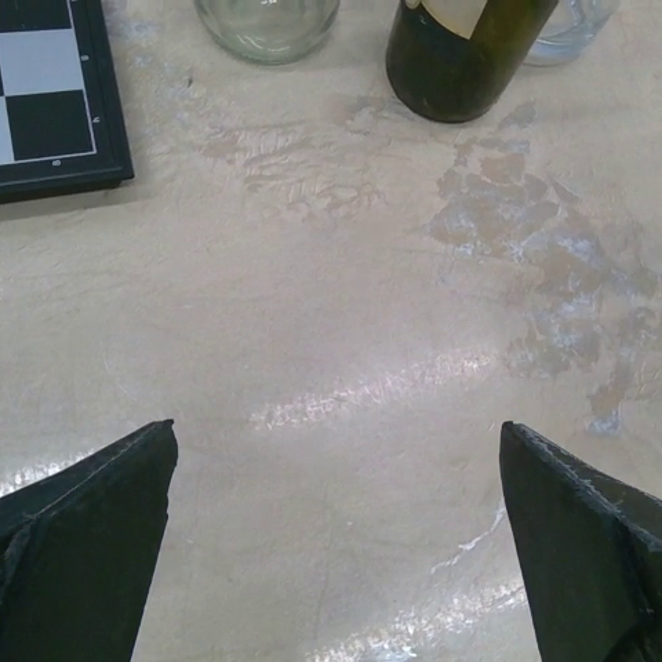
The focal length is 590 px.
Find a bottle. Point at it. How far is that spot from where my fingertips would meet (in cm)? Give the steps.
Where the fingertips would meet: pixel (336, 434), depth: about 14.8 cm
Bottle: pixel (268, 31), depth: about 32.3 cm
Forward = object depth - fingertip depth = 32.3 - 14.8 = 17.5 cm
Right of the fingertips: about -4.7 cm
Down from the fingertips: about -19.1 cm
Straight-line distance = sqrt(forward^2 + right^2 + down^2) = sqrt(17.5^2 + (-4.7)^2 + (-19.1)^2) = 26.3 cm
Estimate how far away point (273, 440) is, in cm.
28.1
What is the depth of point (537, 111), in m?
0.363
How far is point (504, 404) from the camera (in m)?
0.308
